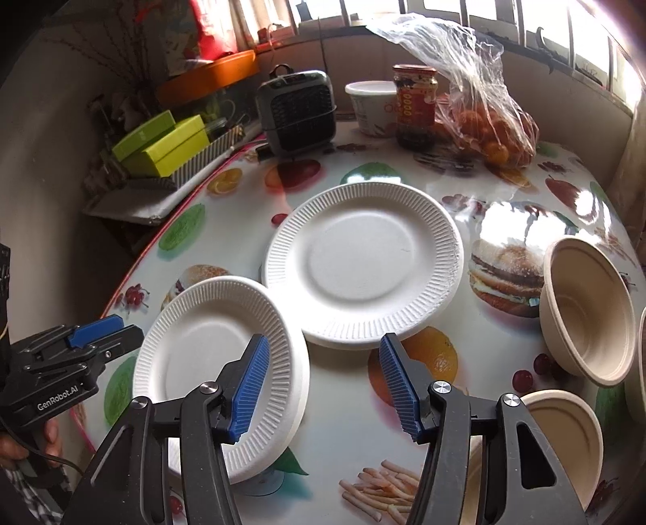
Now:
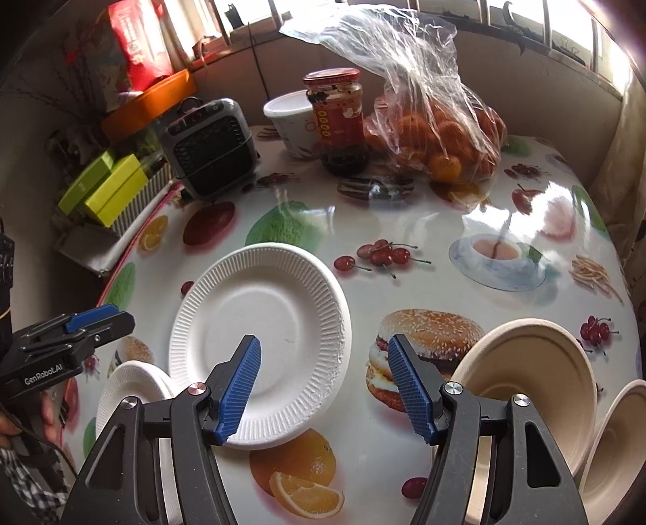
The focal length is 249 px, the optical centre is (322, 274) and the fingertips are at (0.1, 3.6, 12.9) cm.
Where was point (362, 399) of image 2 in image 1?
[470, 300]
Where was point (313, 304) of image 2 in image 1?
[427, 227]
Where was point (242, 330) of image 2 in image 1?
[352, 248]
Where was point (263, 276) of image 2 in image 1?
[371, 205]
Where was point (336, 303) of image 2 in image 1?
[450, 226]
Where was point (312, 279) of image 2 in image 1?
[424, 208]
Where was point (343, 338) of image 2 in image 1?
[458, 253]
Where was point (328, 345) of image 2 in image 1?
[444, 257]
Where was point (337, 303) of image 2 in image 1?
[451, 226]
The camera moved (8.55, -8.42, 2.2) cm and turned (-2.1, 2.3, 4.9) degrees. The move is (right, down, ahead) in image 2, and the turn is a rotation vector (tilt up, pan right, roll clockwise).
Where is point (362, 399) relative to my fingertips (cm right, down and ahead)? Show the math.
Same point in image 1: (470, 300)
Lens distortion: too large to triangulate
Depth by eye: about 15.9 cm
Right of the camera: about 2.8 cm
Down from the camera: about 8.8 cm
From the fingertips = (right, down, depth) - fingertips = (2.8, 8.8, 15.9) - (0.1, 3.6, 12.9) = (2.7, 5.2, 3.0) cm
Between the fingers? no
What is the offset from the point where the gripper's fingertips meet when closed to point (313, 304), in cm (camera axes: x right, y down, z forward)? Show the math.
Same point in image 1: (427, 227)
Lens distortion: small
Without the rotation = (427, 227) rotated by (2.1, -2.3, -4.9) degrees = (412, 210)
Shift in x = 412 - 313 = 99 px
Pixels from centre = 412 - 322 = 90 px
Depth = (focal length * move right - pixels from centre * move ahead) / shift = (249 * 8.55 - 90 * 2.2) / 99 = (2128.95 - 198) / 99 = 1930.95 / 99 = 19.5 cm
Right of the camera = (x - centre x) * depth / focal length = (313 - 322) * 19.5 / 249 = -0.7 cm
Down from the camera = (y - centre y) * depth / focal length = (304 - 274) * 19.5 / 249 = 2.3 cm
From the fingertips = (right, down, depth) - fingertips = (-0.7, 2.3, 19.5) - (0.1, 3.6, 12.9) = (-0.8, -1.3, 6.6) cm
Between the fingers? no
